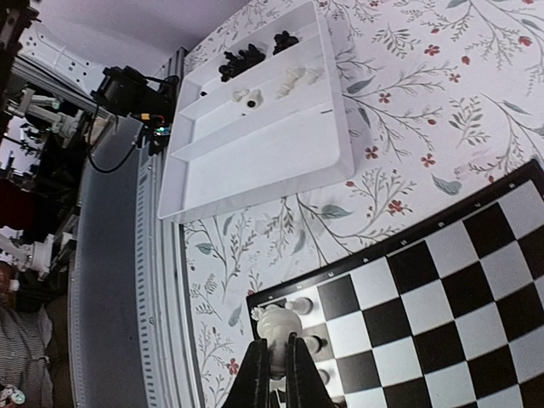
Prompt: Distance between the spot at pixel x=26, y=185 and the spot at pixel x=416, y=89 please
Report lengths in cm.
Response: That's roughly 356.7 centimeters.

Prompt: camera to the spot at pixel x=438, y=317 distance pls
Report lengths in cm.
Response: Depth: 16.9 centimeters.

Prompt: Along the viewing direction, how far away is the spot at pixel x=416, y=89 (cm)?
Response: It's about 24.4 centimeters away.

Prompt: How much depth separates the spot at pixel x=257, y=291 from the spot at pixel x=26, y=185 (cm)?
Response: I'd say 209.8 centimeters.

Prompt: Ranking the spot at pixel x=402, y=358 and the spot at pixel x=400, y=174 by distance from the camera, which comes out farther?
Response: The spot at pixel x=400, y=174 is further away.

